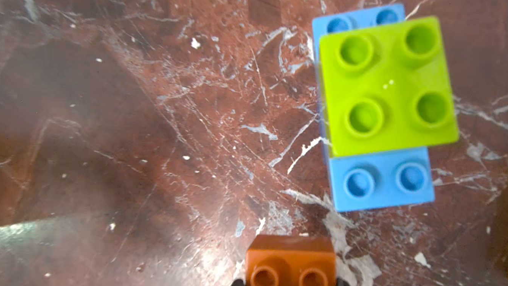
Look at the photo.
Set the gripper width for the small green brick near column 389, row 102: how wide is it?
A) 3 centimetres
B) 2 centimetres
A)
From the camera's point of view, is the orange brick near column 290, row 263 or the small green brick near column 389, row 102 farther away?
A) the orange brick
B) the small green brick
A)
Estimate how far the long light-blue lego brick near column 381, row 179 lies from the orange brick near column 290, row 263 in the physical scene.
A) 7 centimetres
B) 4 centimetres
B)
